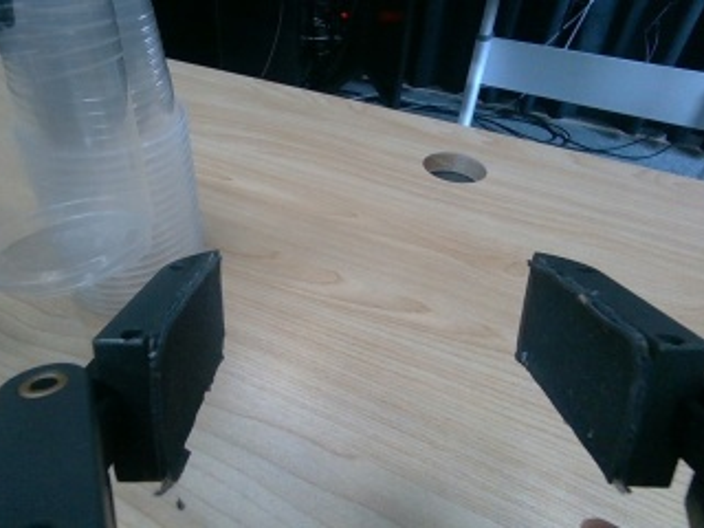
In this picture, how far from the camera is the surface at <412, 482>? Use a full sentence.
The camera sees the surface at <412, 482> at a depth of 18.3 cm.
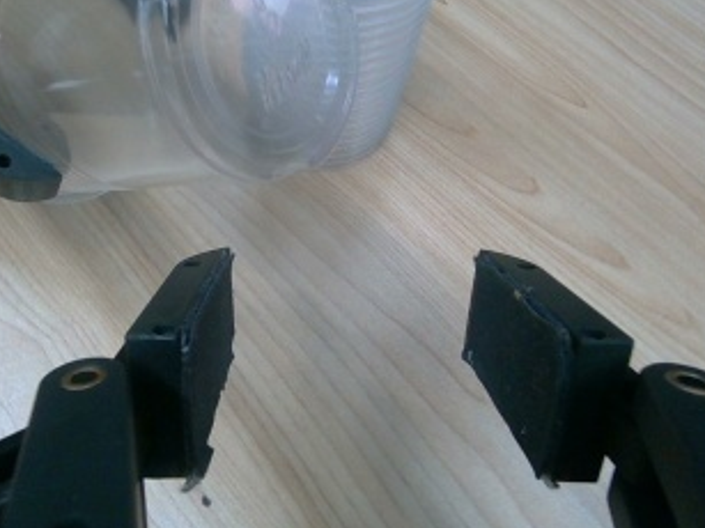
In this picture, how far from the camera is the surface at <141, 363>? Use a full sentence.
The camera sees the surface at <141, 363> at a depth of 6.9 cm.
